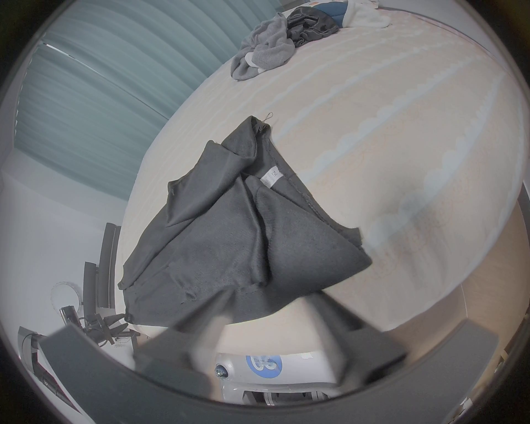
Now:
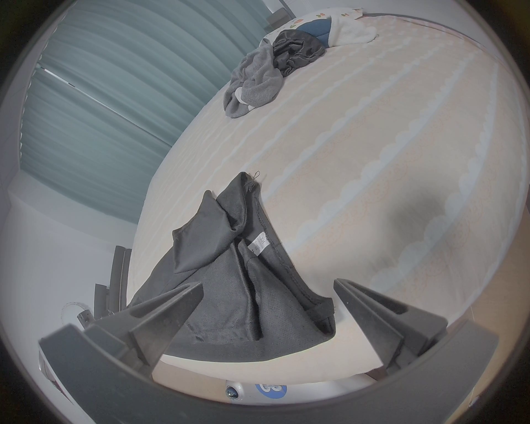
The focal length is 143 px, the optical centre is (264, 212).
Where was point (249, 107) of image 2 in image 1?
[259, 70]
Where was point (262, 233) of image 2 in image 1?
[274, 167]
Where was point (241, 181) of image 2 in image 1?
[251, 122]
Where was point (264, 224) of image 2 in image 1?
[276, 159]
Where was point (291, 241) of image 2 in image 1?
[307, 170]
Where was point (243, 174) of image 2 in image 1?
[252, 117]
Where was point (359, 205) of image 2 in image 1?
[378, 137]
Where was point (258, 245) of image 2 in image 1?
[268, 180]
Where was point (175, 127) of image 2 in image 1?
[174, 101]
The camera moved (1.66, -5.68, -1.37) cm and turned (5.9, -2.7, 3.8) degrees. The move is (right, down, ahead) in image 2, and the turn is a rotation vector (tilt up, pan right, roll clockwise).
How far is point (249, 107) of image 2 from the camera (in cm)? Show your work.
In image 1: (259, 70)
Lens distortion: too large to triangulate
Depth ≈ 31.0 cm
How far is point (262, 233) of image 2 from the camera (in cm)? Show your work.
In image 1: (274, 167)
Lens distortion: small
With the camera's turn undone = (274, 167) rotated by (-5.9, 2.7, -3.8) degrees = (278, 182)
Parallax in y = 182 − 233 = -51 px
Pixels from centre = 182 − 212 = -30 px
Depth = (focal length × move down − pixels from centre × move ahead) / parallax = (143 × (-5.68) − (-30) × (-1.37)) / (-51) = (-812.24 − 41.1) / (-51) = -853.34 / (-51) = 16.7 cm
